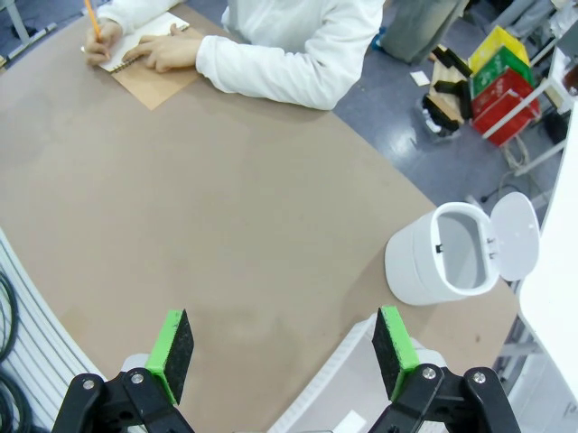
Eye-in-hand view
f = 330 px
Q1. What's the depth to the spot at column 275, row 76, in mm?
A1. 516 mm from the camera.

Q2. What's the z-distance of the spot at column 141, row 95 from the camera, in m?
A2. It's roughly 0.532 m from the lens.

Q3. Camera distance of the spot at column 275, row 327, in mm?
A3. Around 461 mm.

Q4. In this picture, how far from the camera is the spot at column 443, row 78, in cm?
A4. 199.3 cm.

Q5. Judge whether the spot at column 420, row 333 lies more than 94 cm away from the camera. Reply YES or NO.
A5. NO.

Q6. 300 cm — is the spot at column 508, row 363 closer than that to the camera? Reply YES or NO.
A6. YES.

